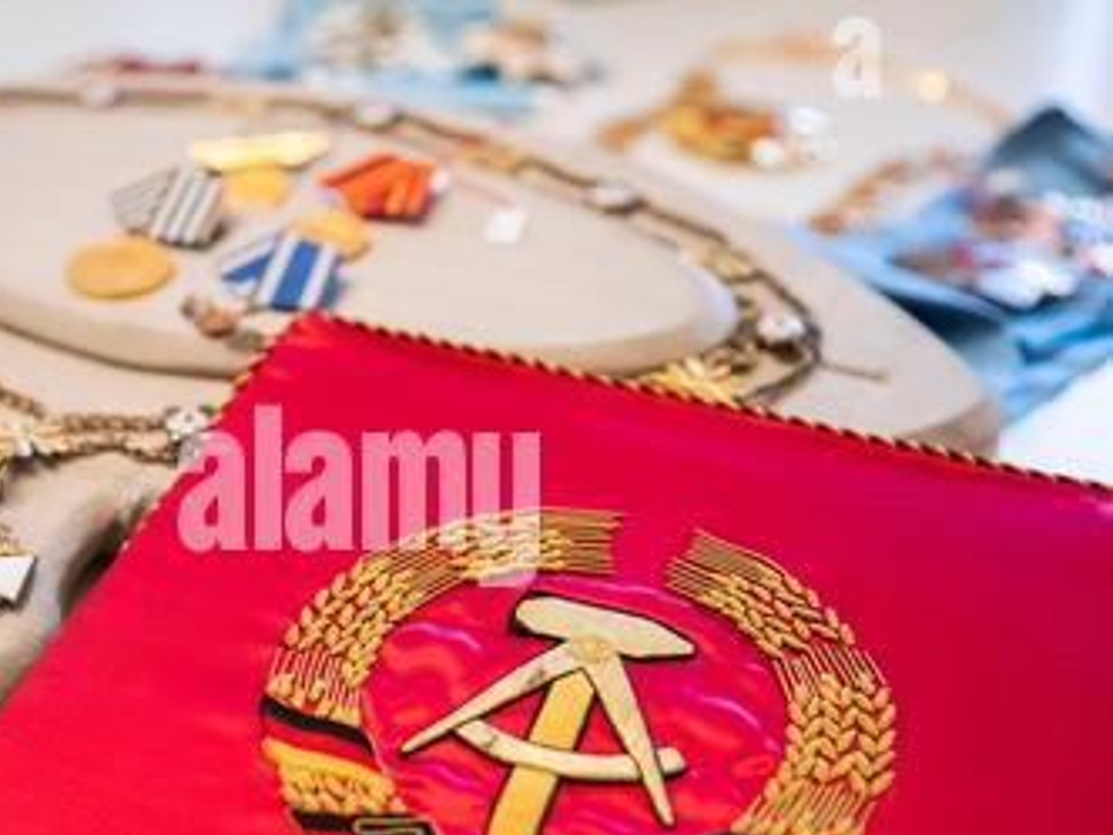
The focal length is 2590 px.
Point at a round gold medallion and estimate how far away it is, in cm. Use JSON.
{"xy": [119, 269], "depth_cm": 82.3}
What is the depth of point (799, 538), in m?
0.716
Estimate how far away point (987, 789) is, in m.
0.647
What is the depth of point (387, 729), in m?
0.665
